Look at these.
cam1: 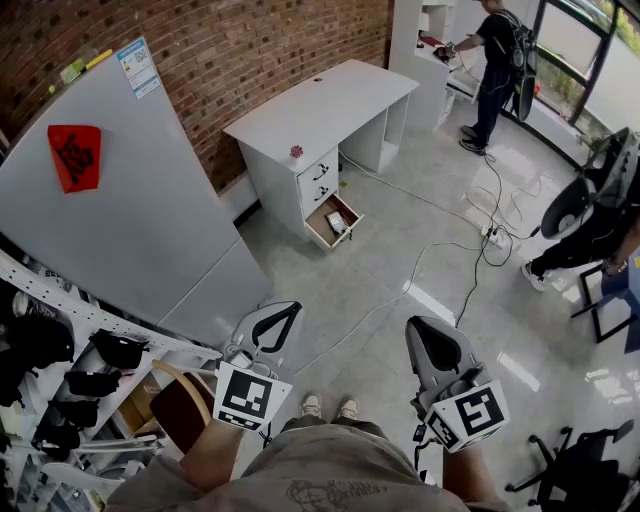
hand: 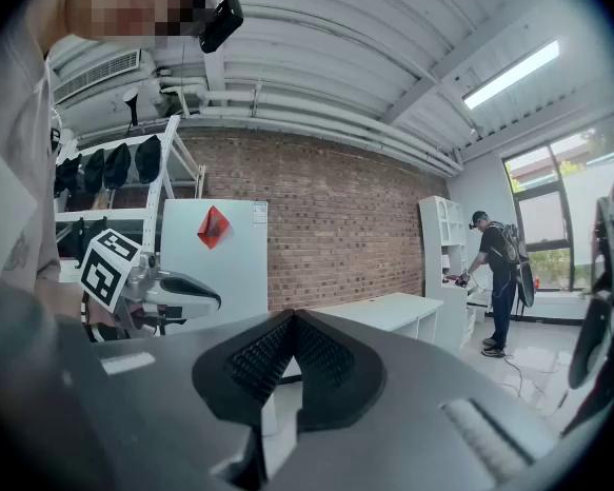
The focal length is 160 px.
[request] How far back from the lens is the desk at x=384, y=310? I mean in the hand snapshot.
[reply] 1.27 metres.
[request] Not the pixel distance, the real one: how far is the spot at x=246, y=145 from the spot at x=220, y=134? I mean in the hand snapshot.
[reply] 0.31 metres.
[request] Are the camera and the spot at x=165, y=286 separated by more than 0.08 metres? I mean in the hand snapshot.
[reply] Yes.
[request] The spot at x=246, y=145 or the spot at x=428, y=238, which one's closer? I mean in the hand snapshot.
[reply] The spot at x=246, y=145.
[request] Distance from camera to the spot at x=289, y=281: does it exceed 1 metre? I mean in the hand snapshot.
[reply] Yes.
